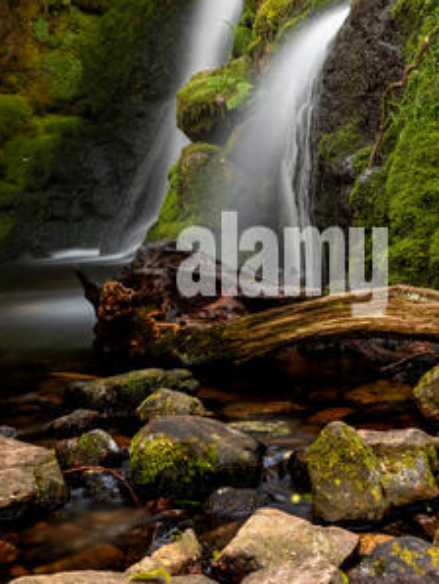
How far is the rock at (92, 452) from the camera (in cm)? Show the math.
Opposite edges: (59, 462), (117, 442)
Real size ≈ 34.0 cm
Size in the image = √((117 − 59)² + (462 − 442)²) = 61 px
Focal length ≈ 640 px
Depth = focal length × real size / size in the image = 640 × 34.0 / 61 = 356.7 cm
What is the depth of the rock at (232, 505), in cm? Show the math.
Opposite edges: (207, 498), (269, 502)
Real size ≈ 29.5 cm
Size in the image = √((269 − 207)² + (502 − 498)²) = 62 px
Depth = focal length × real size / size in the image = 640 × 29.5 / 62 = 304.5 cm
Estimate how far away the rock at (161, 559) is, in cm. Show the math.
Opposite edges: (129, 577), (197, 536)
Real size ≈ 30.8 cm
Size in the image = √((197 − 129)² + (577 − 536)²) = 79 px
Depth = focal length × real size / size in the image = 640 × 30.8 / 79 = 249.5 cm
